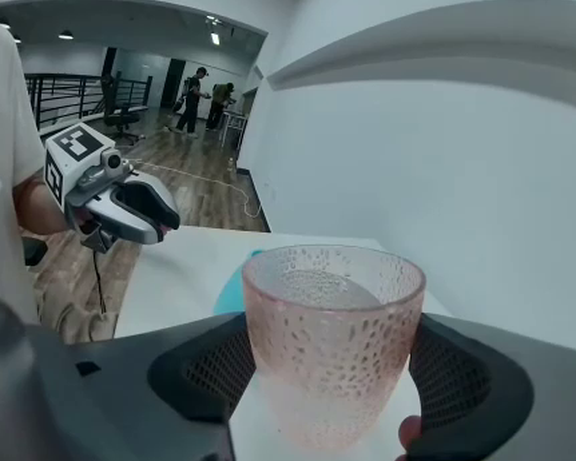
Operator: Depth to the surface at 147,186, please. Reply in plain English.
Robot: The surface at 147,186 sits 10.7 inches from the camera.
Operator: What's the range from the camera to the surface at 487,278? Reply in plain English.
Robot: In this image, the depth of the surface at 487,278 is roughly 12.5 inches.
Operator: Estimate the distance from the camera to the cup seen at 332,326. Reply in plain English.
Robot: From where the picture was taken, the cup seen at 332,326 is about 2.3 inches away.
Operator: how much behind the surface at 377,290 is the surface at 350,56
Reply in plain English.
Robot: From the camera, the surface at 350,56 is more distant than the surface at 377,290 by 30.7 inches.
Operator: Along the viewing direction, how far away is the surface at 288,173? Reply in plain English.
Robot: The camera sees the surface at 288,173 at a depth of 63.9 inches.
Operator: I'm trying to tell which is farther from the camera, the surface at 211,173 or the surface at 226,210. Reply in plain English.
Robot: Of the two, the surface at 211,173 and the surface at 226,210, the farther is the surface at 211,173.
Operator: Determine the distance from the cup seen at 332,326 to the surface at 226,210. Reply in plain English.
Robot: The distance separating the cup seen at 332,326 and the surface at 226,210 is roughly 86.7 inches.
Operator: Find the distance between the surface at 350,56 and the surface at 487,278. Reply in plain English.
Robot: From the surface at 350,56 to the surface at 487,278 it is 49.1 inches.
